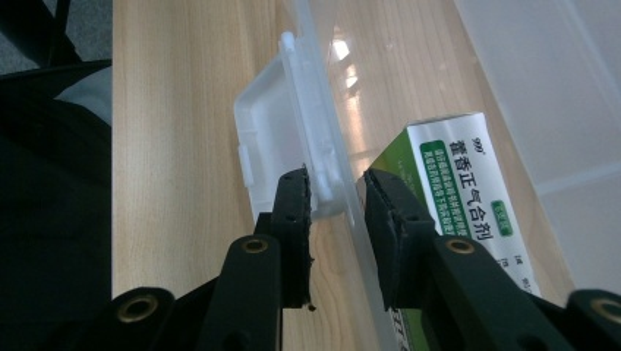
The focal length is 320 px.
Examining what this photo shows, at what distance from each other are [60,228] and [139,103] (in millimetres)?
114

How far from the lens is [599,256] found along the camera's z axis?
7.92 inches

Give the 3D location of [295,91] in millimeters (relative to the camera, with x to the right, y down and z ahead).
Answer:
(-5, -26, 98)

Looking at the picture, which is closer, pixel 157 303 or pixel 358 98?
pixel 157 303

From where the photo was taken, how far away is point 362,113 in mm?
219

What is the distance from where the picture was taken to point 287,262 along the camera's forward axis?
7.7 cm

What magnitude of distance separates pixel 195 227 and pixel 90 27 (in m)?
0.983

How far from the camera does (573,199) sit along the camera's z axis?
209mm

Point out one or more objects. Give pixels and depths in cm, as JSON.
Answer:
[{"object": "green-and-white carton", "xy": [467, 198], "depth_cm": 10.5}]

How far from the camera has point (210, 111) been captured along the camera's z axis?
8.39 inches

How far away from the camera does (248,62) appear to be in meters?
0.223

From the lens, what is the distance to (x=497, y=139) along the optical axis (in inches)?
8.56

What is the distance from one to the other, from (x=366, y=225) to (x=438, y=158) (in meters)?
0.036

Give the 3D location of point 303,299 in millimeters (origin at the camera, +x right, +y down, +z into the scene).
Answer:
(-1, 31, 79)

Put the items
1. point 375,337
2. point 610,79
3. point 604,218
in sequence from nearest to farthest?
point 375,337 → point 604,218 → point 610,79

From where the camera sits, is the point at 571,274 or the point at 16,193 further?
the point at 16,193

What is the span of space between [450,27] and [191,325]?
25.9cm

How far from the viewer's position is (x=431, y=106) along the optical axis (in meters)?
0.222
